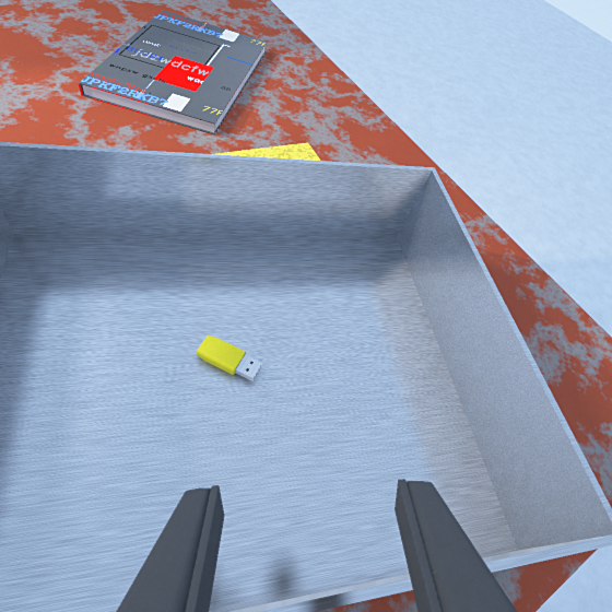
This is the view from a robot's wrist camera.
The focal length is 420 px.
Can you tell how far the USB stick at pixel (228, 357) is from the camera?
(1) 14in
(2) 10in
(2) 10in

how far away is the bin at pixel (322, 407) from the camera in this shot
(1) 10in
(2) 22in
(1) 10in

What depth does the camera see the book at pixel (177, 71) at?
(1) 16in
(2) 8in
(1) 16in

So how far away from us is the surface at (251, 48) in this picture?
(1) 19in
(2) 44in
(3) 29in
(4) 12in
(1) 19in

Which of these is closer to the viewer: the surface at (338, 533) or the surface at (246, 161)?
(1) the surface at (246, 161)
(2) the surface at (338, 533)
(2) the surface at (338, 533)

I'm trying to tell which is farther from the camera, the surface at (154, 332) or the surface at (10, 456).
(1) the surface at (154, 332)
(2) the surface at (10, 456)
(1) the surface at (154, 332)

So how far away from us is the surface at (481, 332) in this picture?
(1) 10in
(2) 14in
(1) 10in

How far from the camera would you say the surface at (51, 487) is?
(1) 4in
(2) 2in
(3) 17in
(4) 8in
(4) 8in

